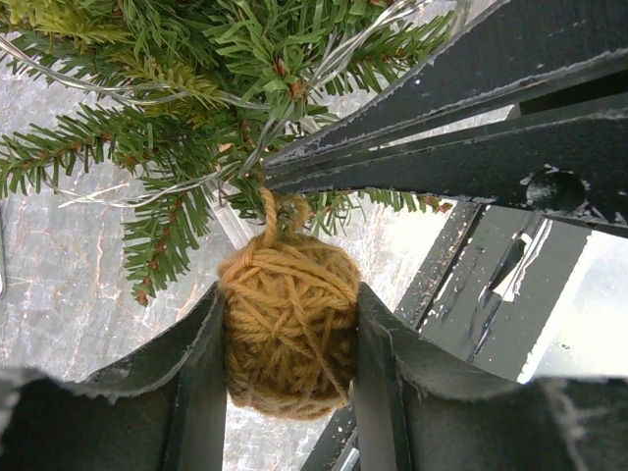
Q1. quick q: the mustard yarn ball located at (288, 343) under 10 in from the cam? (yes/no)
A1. Yes

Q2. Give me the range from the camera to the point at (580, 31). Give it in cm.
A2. 6.7 cm

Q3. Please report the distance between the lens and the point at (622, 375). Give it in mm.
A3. 453 mm

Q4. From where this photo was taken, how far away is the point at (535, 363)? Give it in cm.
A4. 44.4 cm

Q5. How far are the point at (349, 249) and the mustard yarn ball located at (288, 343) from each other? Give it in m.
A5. 0.321 m

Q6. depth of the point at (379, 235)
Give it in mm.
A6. 434 mm

